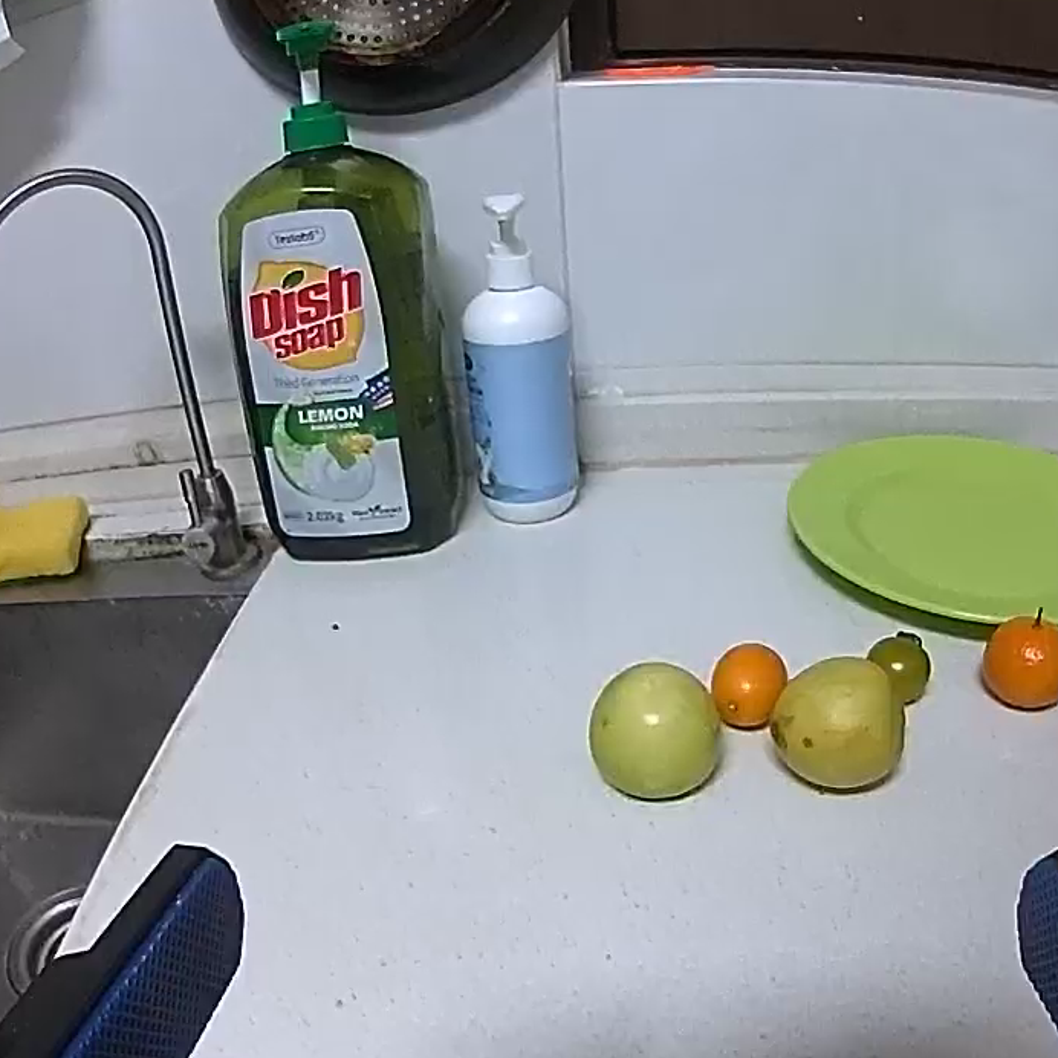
Panning a tight window horizontally from the big green fruit at x=653, y=725 toward the yellow sponge: is that a pan to the right or left? Left.
To tow the yellow sponge further from the centre of the photo, which side of it should the rope be tied to, left or right? Left.
Suppose an object were set at the exact midpoint of the green dish soap bottle at x=331, y=249 and the large green fruit at x=840, y=719. Would it show up left of the green dish soap bottle at x=331, y=249 in the image? No.
Taking image rows numbered from the bottom, is the row of the yellow sponge minus the row of the green dish soap bottle at x=331, y=249 negative or positive? Negative.
If detections are sorted by top-left-origin y in descending order, which comes first, the large green fruit at x=840, y=719 or the yellow sponge? The large green fruit.
Is the green dish soap bottle at x=331, y=249 neither right of the centre nor in the exact middle of the photo? Yes.
